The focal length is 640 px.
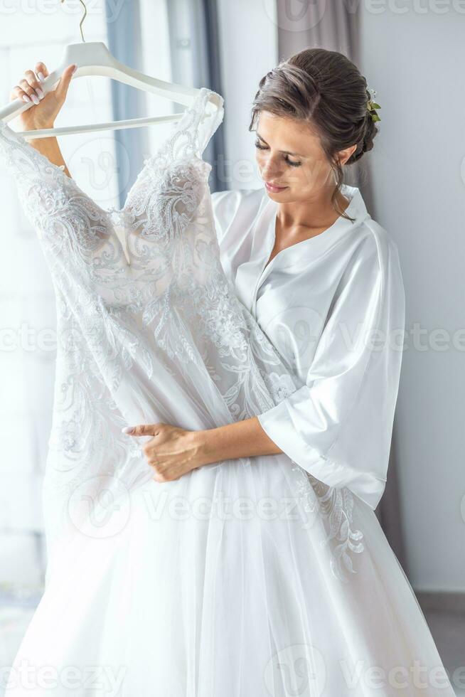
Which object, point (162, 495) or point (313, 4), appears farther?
point (313, 4)

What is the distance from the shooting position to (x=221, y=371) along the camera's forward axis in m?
1.19

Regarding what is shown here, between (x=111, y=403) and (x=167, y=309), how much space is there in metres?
0.20

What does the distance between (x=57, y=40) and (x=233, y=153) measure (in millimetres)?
569

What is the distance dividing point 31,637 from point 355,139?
3.45 ft

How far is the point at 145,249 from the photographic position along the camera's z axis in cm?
110

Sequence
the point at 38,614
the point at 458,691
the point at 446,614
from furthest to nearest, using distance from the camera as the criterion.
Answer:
1. the point at 446,614
2. the point at 458,691
3. the point at 38,614

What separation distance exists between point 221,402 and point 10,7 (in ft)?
4.28

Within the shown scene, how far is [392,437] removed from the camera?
196 cm

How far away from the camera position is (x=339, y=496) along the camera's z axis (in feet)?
3.79

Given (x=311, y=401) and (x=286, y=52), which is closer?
(x=311, y=401)

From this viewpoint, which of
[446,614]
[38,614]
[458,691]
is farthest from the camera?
[446,614]

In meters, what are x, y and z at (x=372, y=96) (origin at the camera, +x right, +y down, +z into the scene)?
(0.28, -0.51, 1.28)

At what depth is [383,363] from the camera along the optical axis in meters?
1.14

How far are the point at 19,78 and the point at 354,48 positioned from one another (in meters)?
0.92

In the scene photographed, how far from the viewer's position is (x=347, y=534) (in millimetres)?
1129

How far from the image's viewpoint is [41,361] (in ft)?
5.90

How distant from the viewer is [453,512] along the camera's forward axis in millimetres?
1961

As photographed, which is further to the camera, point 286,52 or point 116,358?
point 286,52

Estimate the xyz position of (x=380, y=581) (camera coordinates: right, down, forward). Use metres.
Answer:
(0.27, 0.42, 1.14)

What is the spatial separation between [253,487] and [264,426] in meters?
0.11

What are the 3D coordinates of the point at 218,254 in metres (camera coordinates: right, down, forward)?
(-0.03, -0.17, 1.17)

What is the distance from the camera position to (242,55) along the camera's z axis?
1854 millimetres
